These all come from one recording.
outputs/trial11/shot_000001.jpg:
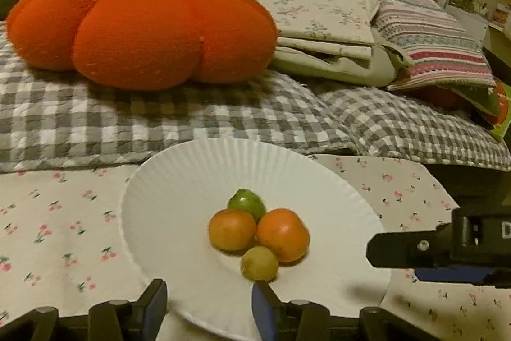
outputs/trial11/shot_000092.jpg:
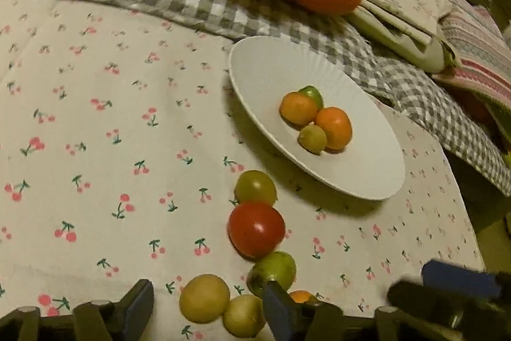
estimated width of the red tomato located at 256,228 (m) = 0.037
